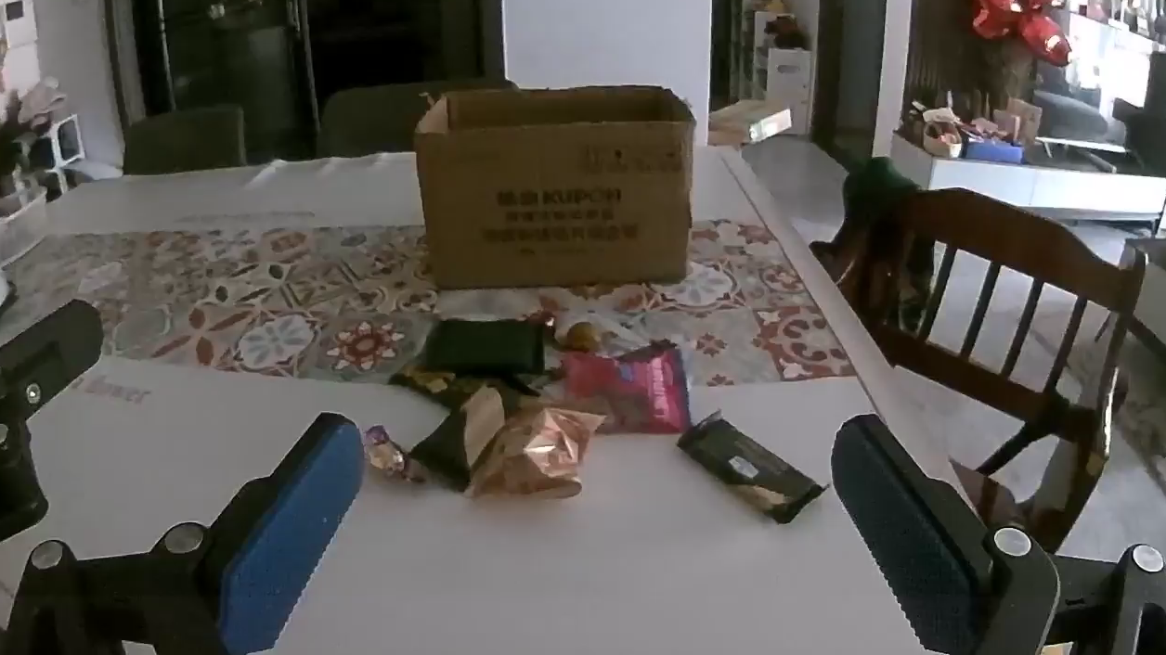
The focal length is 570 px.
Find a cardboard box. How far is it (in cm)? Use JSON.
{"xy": [540, 188], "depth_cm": 47.0}
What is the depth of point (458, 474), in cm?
30.9
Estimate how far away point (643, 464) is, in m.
0.327
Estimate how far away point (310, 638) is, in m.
0.206
